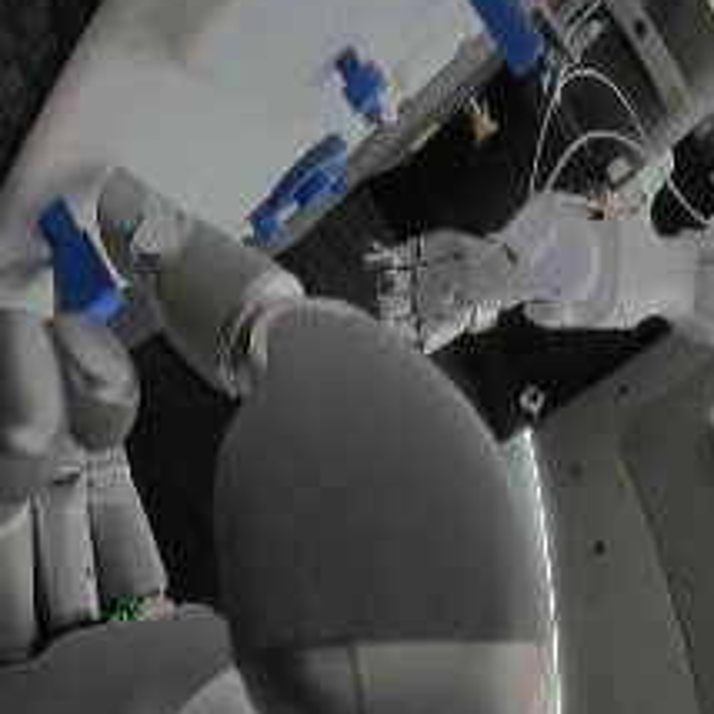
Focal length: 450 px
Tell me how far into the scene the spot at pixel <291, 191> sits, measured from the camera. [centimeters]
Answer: 28.3
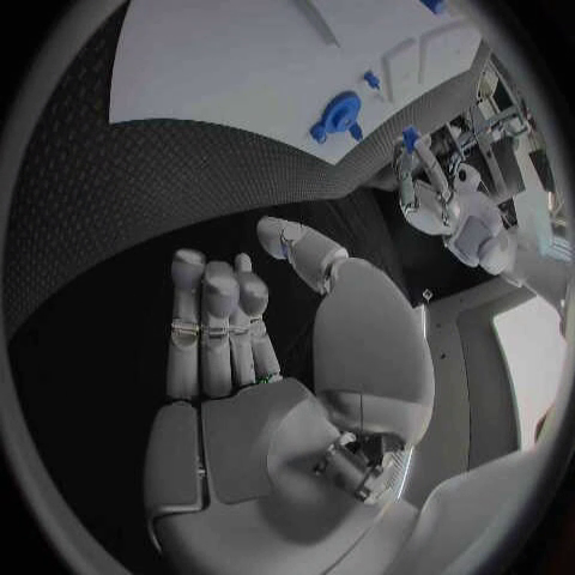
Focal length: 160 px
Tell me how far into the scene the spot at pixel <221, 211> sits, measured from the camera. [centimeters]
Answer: 27.2
